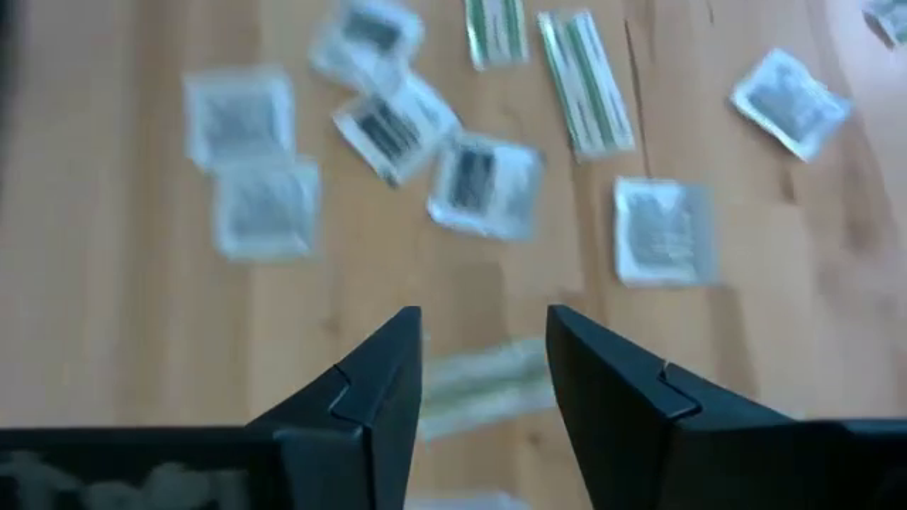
Please work out how wide the square white packet at (780,98) is.
A. 38 mm B. 58 mm
Answer:
B
Tell me the distance from the viewpoint to the green-and-white strip at (600,128).
A. 737 mm B. 442 mm C. 265 mm D. 159 mm
Answer:
C
